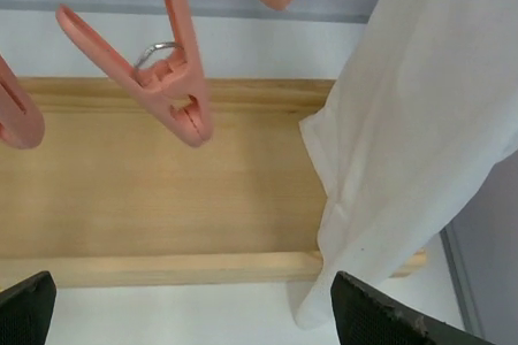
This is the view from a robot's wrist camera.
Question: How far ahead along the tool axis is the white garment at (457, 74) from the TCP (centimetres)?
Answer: Looks like 15 centimetres.

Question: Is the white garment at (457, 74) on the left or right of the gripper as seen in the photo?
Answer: The answer is right.

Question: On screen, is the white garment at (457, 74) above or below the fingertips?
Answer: In the photo, the white garment at (457, 74) is above the fingertips.

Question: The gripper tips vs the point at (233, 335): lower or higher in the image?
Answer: The gripper tips are higher in the image.

